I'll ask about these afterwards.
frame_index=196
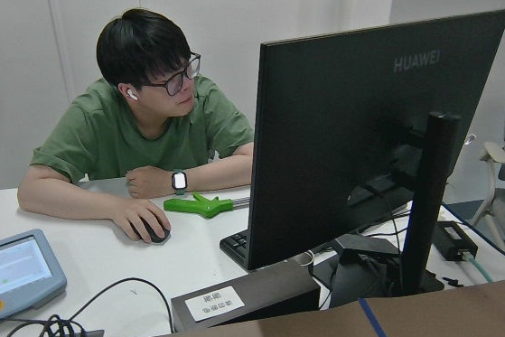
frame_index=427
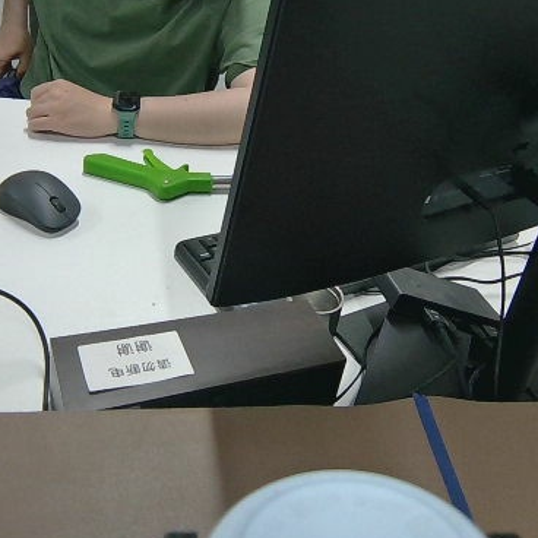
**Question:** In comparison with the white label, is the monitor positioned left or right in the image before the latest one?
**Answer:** Right

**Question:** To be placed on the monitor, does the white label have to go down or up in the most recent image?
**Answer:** Up

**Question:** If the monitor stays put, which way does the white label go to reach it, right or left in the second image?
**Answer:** Right

